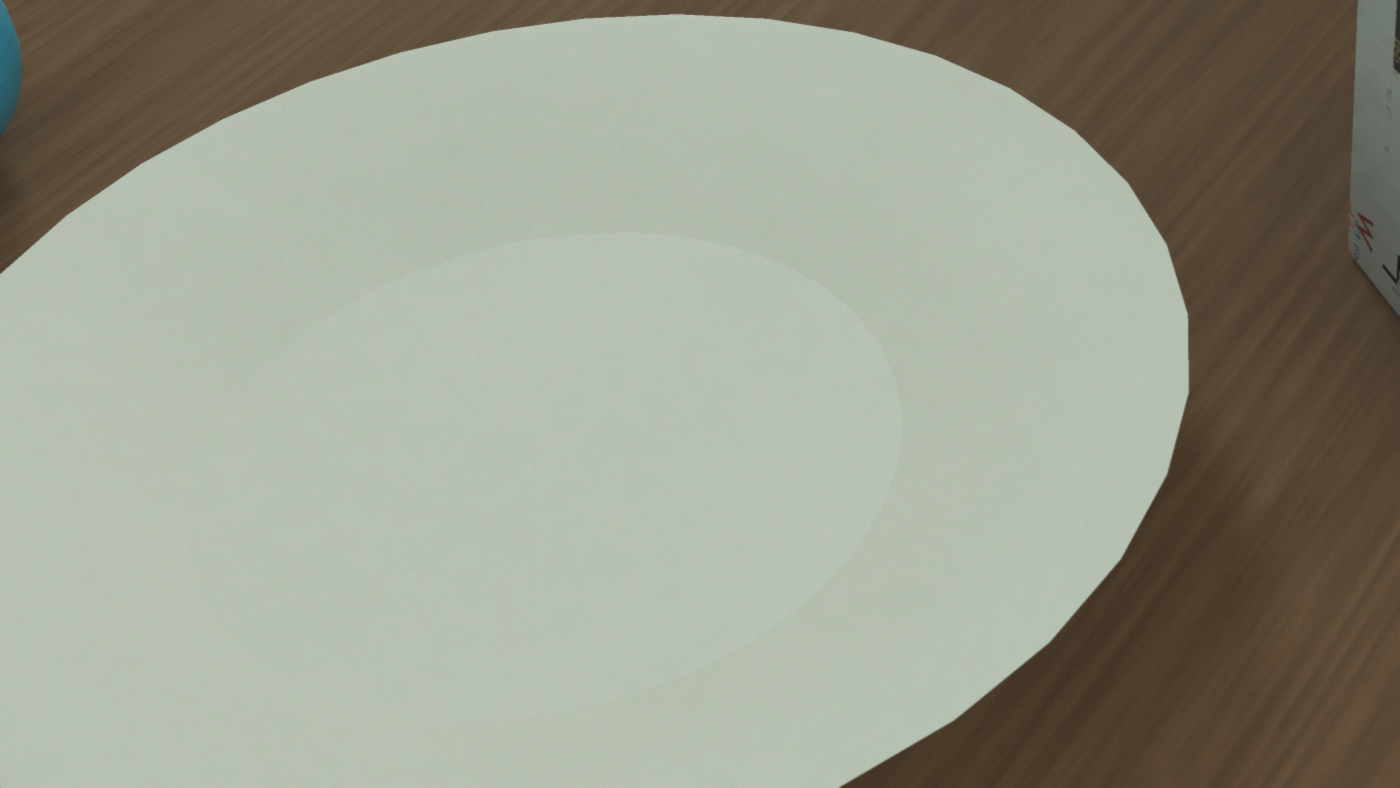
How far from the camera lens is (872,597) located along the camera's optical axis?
11.80 inches

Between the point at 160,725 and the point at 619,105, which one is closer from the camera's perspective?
the point at 160,725

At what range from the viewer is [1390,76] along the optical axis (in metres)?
0.320

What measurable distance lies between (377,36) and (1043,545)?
203 mm

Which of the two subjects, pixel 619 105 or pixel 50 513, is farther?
pixel 619 105

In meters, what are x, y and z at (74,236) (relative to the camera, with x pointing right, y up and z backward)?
(-0.098, 0.025, -0.370)

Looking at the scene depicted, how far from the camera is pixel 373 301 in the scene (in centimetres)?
37.1

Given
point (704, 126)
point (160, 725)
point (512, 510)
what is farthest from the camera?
point (704, 126)

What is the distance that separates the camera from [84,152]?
1.398ft

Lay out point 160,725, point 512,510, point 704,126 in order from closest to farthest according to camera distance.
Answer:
point 160,725 → point 512,510 → point 704,126

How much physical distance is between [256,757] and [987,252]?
5.08 inches

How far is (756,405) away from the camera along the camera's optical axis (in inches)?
13.33

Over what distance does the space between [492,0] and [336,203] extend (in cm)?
8.1

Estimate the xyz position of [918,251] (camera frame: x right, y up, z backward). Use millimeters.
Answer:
(33, 21, -352)

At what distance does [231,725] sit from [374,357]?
8.0 cm

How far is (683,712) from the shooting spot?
0.289 meters

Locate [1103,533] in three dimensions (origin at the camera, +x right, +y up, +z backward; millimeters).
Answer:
(49, -17, -286)

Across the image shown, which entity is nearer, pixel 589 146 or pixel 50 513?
pixel 50 513

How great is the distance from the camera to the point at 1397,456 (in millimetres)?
318

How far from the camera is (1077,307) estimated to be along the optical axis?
32.7 centimetres

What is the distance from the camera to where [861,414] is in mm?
334

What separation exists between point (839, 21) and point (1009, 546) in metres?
0.156
